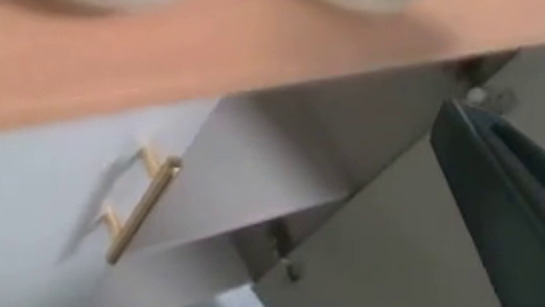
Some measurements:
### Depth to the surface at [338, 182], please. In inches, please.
~31.6 inches

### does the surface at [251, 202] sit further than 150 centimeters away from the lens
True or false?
False

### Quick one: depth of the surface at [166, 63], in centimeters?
~35.4 centimeters

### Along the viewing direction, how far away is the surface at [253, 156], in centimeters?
~72.8 centimeters

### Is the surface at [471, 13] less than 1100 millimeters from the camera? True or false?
True

